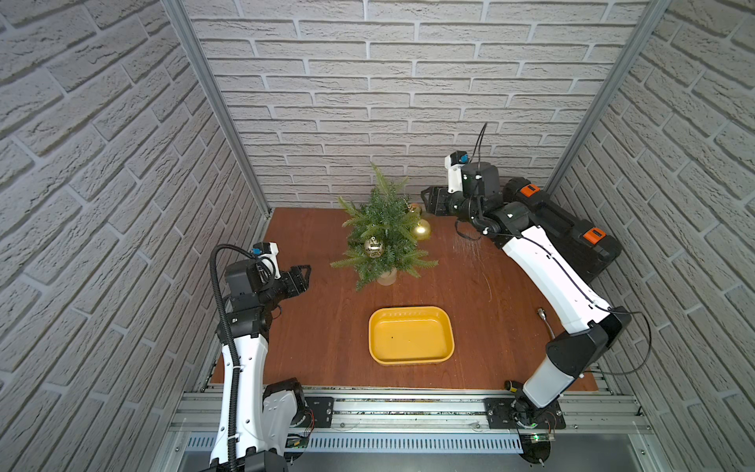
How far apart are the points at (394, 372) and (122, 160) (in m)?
0.822
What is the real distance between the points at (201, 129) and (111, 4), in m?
0.316
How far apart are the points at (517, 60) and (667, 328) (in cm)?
79.8
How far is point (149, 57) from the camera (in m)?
0.644
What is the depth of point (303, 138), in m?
1.018
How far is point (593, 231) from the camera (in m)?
0.796
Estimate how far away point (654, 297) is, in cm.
72.1
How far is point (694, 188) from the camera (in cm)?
62.2
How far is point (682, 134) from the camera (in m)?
0.648
